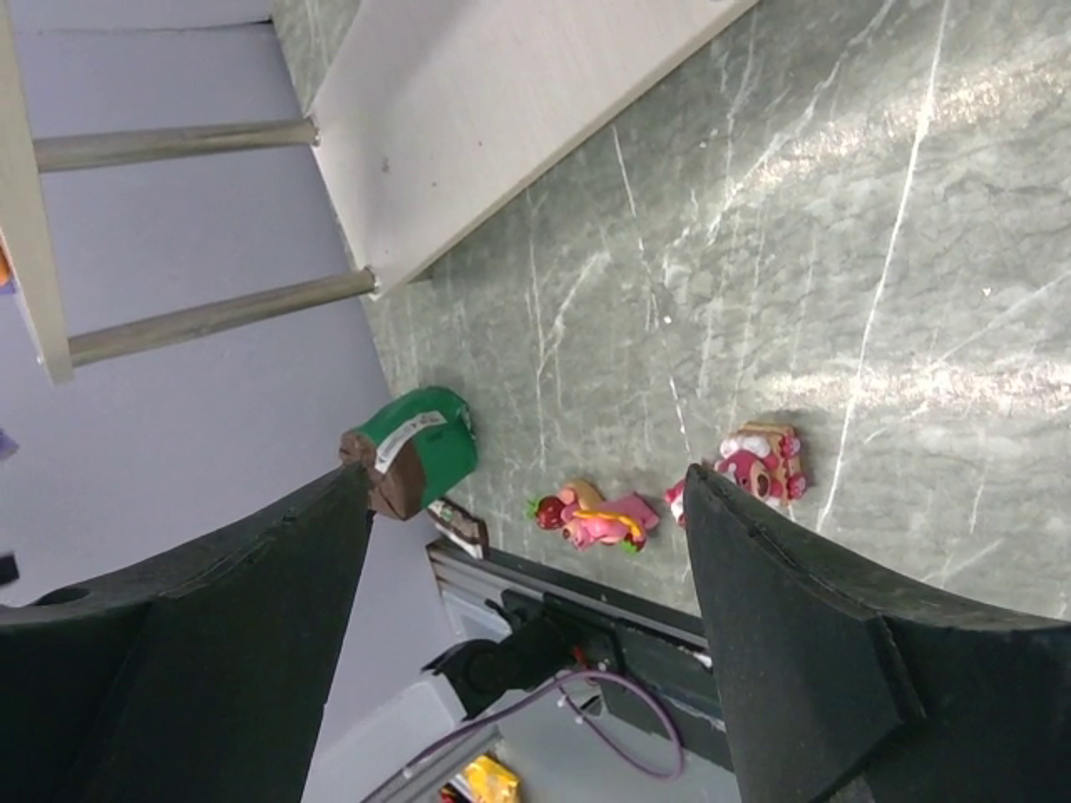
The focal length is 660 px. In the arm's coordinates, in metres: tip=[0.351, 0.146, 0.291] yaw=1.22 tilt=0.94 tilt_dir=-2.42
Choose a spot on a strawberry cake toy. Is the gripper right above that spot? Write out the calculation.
Strawberry cake toy: at (578, 511)
Going straight down, the gripper lands at: (996, 261)
Offset right in the image ≈ -0.224 m
Offset up in the image ≈ -0.248 m
Image right, in the arm's axes = (cos(yaw), sin(yaw)) = (cos(1.22), sin(1.22)) = (0.344, 0.939)
Image up, in the arm's axes = (-sin(yaw), cos(yaw)) = (-0.939, 0.344)
Move = offset right * image right + offset up * image up = -0.224 * (0.344, 0.939) + (-0.248) * (-0.939, 0.344) = (0.156, -0.296) m
Target = tip + move = (0.351, 0.146) + (0.156, -0.296) = (0.507, -0.150) m
Length of the move = sqrt(0.156^2 + (-0.296)^2) = 0.335 m
Lined up (within 0.02 m)? 0.335 >= 0.02, so no
